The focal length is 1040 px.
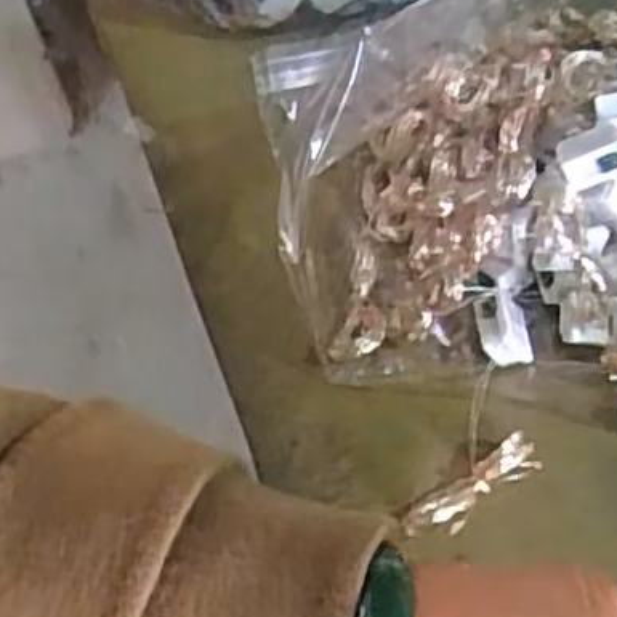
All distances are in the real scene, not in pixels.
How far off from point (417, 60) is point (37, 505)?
251 millimetres

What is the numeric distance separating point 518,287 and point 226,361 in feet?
0.38

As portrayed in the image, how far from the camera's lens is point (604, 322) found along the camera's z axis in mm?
373

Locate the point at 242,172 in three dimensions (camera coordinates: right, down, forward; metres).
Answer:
(-0.028, -0.058, 0.444)

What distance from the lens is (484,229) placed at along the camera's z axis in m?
0.36

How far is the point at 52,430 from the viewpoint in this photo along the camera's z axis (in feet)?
0.95

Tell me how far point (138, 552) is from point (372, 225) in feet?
0.66

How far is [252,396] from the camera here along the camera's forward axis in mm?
399

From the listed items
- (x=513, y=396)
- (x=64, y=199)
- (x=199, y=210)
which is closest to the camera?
(x=513, y=396)

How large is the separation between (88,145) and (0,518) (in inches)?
46.21

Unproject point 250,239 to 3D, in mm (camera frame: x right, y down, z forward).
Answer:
(-23, -29, 428)

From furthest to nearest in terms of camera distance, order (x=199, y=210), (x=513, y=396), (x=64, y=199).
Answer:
(x=64, y=199) > (x=199, y=210) > (x=513, y=396)

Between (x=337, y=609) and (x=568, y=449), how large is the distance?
15.7 cm

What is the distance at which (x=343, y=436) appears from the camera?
38.8 cm

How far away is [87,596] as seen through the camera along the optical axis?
25.7cm

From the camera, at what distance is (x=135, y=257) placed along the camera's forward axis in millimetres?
1295

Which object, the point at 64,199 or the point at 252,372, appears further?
the point at 64,199

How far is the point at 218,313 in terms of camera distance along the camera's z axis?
416 mm

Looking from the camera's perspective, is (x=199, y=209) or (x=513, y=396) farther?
(x=199, y=209)

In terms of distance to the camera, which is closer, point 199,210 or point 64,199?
point 199,210

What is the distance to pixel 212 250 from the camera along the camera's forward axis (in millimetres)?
426

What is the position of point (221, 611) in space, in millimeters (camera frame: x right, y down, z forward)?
(-20, 71, 255)

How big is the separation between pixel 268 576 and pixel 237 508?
0.02 meters
